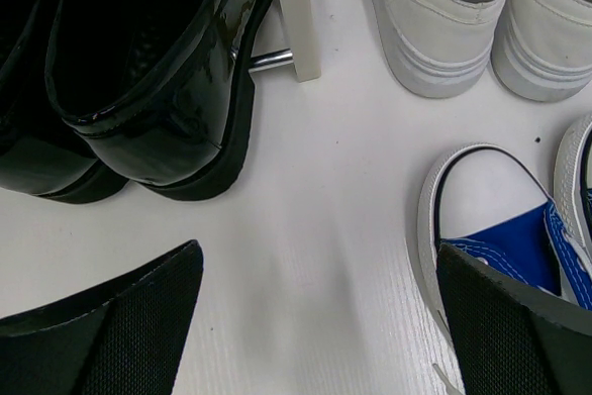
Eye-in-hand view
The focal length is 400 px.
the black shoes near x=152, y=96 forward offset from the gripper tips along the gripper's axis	59 millimetres.
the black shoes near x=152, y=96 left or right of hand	Left.
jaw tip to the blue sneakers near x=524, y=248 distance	139 millimetres.
